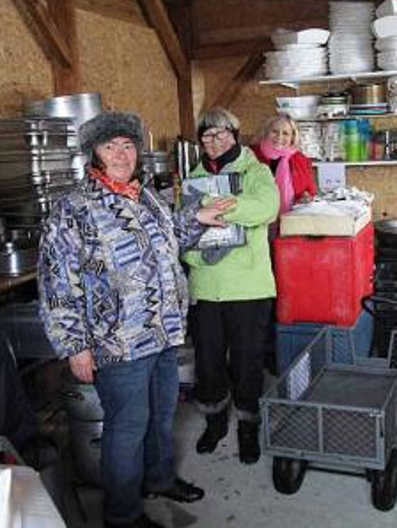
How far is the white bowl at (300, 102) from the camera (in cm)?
475.4
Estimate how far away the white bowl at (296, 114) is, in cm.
477.7
